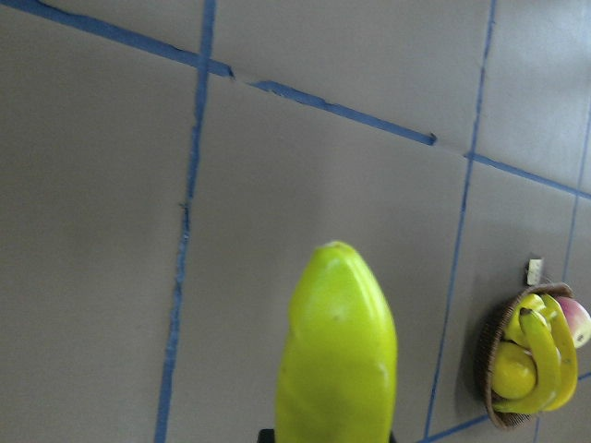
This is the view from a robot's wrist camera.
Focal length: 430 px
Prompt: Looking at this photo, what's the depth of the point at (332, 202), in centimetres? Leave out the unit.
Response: 43.4

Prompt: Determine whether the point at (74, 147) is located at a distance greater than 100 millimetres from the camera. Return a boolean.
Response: true

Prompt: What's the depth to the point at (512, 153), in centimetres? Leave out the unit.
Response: 65.0

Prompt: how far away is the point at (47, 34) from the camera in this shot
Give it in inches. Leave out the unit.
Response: 10.4

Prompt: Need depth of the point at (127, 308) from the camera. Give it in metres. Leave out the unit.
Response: 0.319

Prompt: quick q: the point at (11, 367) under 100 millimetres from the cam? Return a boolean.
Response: false

